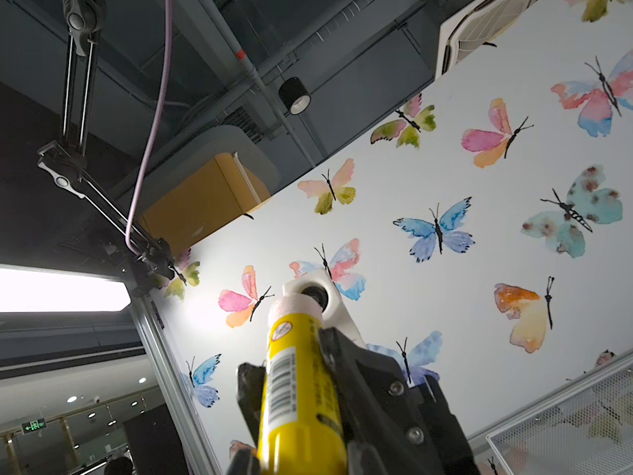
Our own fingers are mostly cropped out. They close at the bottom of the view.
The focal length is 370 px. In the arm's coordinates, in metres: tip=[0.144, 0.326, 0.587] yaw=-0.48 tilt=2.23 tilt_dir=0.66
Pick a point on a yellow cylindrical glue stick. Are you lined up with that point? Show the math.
Yellow cylindrical glue stick: pixel (300, 445)
Where the gripper would land if lowered straight down: (296, 472)
Error right in the image ≈ 0.004 m
Error up in the image ≈ -0.003 m
Image right, in the arm's axes = (cos(yaw), sin(yaw)) = (cos(-0.48), sin(-0.48)) = (0.887, -0.462)
Image up, in the arm's axes = (-sin(yaw), cos(yaw)) = (0.462, 0.887)
Move = error right · image right + error up · image up = 0.004 · (0.887, -0.462) + (-0.003) · (0.462, 0.887) = (0.002, -0.005) m
Target = tip + move = (0.144, 0.326) + (0.002, -0.005) = (0.146, 0.321) m
Distance to move = √(0.002² + (-0.005)²) = 0.005 m
Lined up (within 0.02 m)? 0.005 < 0.02, so yes
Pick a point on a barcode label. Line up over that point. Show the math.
Barcode label: pixel (282, 394)
Where the gripper would land if lowered straight down: (296, 472)
Error right in the image ≈ 0.004 m
Error up in the image ≈ 0.011 m
Image right, in the arm's axes = (cos(yaw), sin(yaw)) = (cos(-0.48), sin(-0.48)) = (0.887, -0.462)
Image up, in the arm's axes = (-sin(yaw), cos(yaw)) = (0.462, 0.887)
Move = error right · image right + error up · image up = 0.004 · (0.887, -0.462) + 0.011 · (0.462, 0.887) = (0.009, 0.008) m
Target = tip + move = (0.144, 0.326) + (0.009, 0.008) = (0.153, 0.334) m
Distance to move = √(0.009² + 0.008²) = 0.012 m
Lined up already (within 0.02 m)? 0.012 < 0.02, so yes
